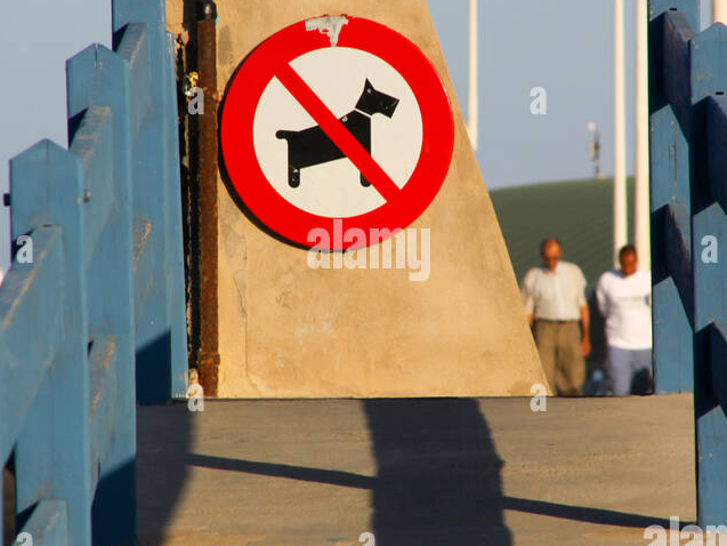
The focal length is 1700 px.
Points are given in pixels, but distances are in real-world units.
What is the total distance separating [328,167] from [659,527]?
334 centimetres

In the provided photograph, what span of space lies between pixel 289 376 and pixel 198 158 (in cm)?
108

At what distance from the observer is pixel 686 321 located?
6.15 m

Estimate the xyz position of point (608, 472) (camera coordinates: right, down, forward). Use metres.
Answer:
(0.77, 0.63, 5.31)

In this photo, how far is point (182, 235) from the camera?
7100mm

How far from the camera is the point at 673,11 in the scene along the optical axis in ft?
17.2

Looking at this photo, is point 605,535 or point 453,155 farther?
point 453,155

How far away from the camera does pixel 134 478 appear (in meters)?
4.54

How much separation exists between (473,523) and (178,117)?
3.37 metres

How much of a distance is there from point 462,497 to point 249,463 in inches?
33.0

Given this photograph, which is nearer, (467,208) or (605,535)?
(605,535)

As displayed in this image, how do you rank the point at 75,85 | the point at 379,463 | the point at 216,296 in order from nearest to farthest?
the point at 75,85, the point at 379,463, the point at 216,296

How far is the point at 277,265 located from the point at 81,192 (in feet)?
15.0

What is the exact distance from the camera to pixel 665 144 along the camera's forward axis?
5.72 metres

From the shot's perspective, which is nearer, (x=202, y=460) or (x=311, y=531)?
(x=311, y=531)

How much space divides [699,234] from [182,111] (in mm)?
3646

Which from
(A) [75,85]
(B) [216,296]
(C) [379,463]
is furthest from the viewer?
(B) [216,296]

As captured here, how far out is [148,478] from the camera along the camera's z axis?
5343 millimetres

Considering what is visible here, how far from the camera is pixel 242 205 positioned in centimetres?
768

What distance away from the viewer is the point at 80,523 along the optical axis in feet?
10.4

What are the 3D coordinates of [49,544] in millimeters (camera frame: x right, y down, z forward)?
(-548, 473, 2956)

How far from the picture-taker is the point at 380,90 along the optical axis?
7661mm

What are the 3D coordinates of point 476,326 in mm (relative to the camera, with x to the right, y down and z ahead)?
(524, 246, 7862)
